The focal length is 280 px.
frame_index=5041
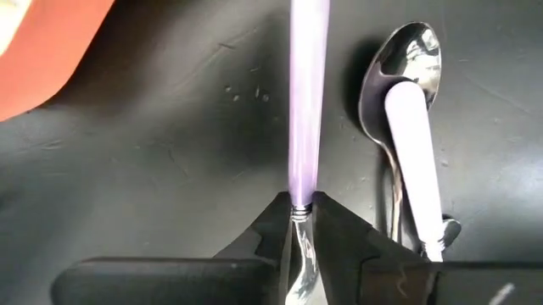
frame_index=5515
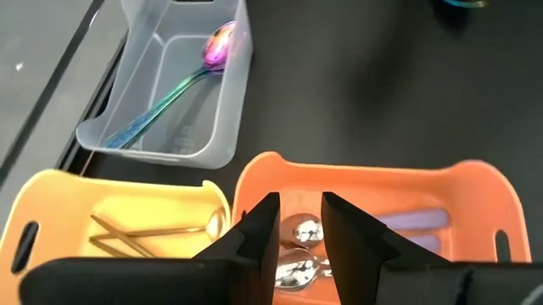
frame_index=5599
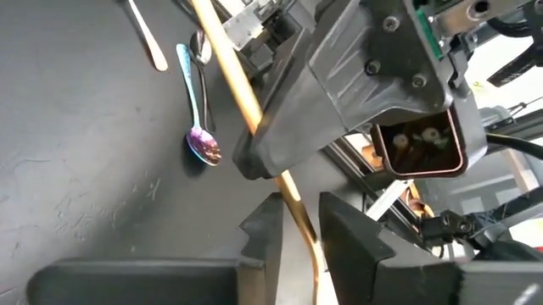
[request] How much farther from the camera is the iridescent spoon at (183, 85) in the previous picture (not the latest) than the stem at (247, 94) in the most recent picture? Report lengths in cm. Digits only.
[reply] 21.6
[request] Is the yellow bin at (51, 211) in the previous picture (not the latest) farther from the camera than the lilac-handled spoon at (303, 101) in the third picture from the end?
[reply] yes
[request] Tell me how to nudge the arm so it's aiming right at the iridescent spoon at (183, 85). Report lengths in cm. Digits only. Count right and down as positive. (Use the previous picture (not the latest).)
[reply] -11.4, -2.4
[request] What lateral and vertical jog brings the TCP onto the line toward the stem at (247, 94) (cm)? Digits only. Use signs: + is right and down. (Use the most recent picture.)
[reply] -2.0, -4.2
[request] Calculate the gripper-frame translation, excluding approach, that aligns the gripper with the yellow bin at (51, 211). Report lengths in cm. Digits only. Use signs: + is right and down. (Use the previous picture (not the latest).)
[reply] -23.1, +8.8
